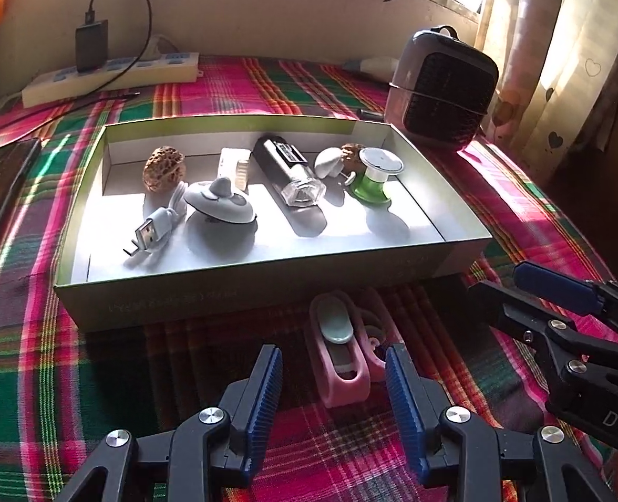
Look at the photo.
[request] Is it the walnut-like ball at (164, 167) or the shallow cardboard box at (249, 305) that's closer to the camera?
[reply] The shallow cardboard box.
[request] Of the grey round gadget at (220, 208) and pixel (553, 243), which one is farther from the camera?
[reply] Pixel (553, 243).
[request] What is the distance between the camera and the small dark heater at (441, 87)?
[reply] Roughly 28.6 cm.
